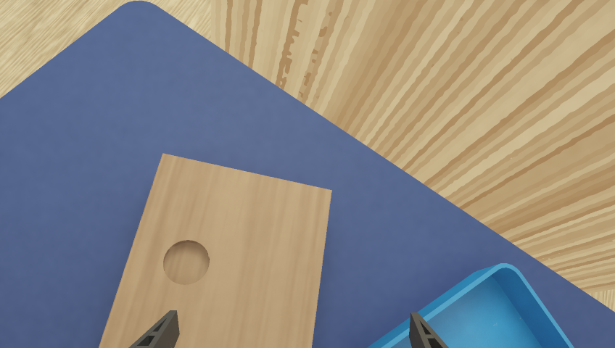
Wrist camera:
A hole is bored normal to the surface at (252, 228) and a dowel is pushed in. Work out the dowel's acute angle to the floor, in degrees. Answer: 90
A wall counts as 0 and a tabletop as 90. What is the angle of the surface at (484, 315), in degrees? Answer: 90
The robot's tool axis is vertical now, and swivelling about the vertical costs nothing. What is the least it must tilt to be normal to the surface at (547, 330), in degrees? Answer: 90
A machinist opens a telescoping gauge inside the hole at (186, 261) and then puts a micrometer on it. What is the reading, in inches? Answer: 0.9
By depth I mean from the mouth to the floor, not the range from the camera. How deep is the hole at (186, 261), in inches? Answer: 0.2
